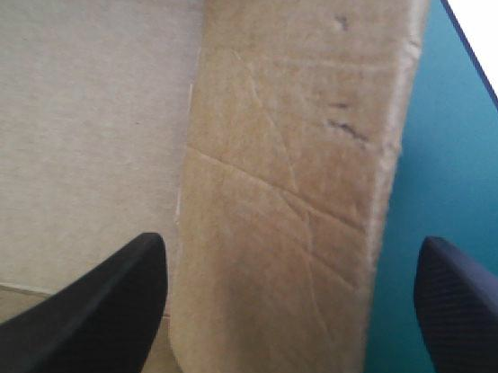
left or right from the fingertips to the smooth teal-green cover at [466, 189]: Right
